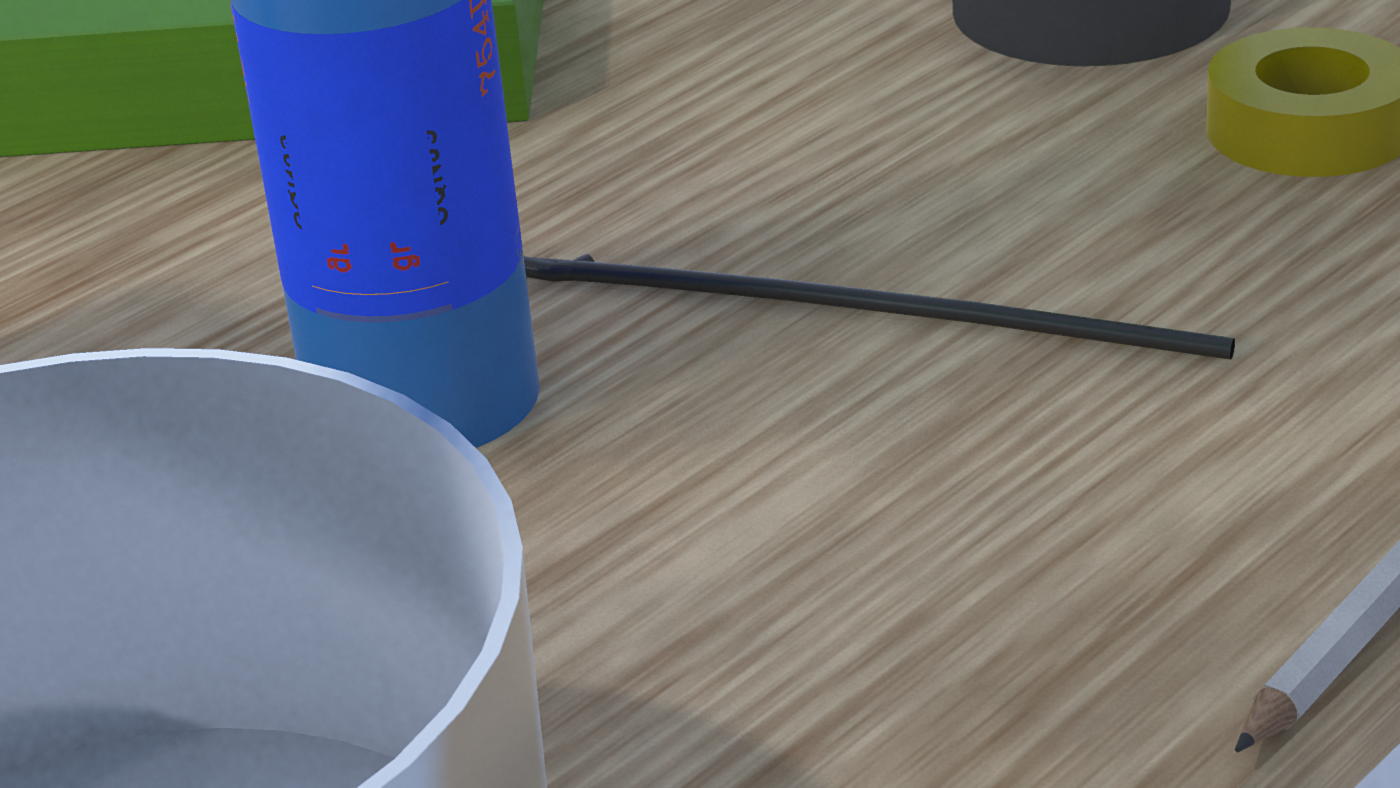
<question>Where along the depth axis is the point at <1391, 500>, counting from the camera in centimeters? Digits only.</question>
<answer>61.5</answer>
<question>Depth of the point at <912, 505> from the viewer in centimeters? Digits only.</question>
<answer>62.7</answer>
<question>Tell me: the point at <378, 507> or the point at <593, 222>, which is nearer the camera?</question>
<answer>point at <378, 507></answer>
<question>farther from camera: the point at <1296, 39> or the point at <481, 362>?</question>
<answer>point at <1296, 39></answer>
